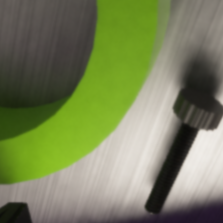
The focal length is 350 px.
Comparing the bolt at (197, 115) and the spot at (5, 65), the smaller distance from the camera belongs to the bolt at (197, 115).
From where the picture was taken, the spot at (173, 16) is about 9.7 centimetres away.
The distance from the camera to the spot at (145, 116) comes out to 11.1 centimetres.
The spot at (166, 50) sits 10.1 centimetres from the camera.
